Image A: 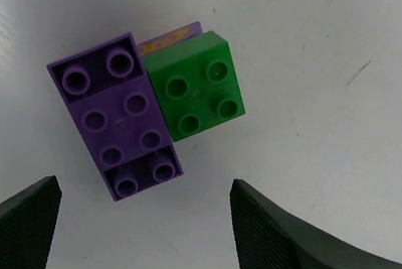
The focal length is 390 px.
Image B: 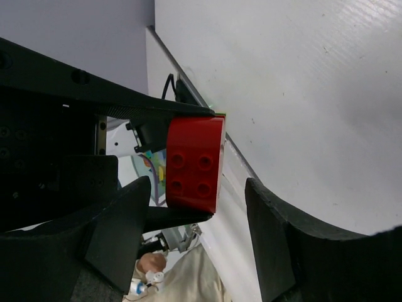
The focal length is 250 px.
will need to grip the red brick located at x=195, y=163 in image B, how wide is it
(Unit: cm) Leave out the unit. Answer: 3.2
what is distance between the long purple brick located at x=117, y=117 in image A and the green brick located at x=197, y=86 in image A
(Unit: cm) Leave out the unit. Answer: 3.2
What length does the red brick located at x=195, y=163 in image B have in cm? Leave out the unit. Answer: 5.6
